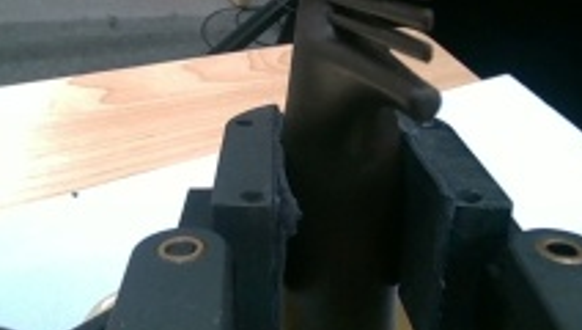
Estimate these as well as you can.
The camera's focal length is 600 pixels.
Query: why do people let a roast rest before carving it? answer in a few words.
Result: so it keeps its juices
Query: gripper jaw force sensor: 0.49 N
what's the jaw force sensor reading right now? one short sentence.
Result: the jaw force sensor reads 0.49 N.
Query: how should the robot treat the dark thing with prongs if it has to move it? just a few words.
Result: grip the wide part, avoid the prongs
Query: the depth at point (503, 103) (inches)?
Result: Approx. 19.3 inches
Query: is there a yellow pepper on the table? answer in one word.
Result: no
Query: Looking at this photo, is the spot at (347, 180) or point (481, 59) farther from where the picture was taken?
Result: Point (481, 59)
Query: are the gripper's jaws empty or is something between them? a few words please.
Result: something is between them
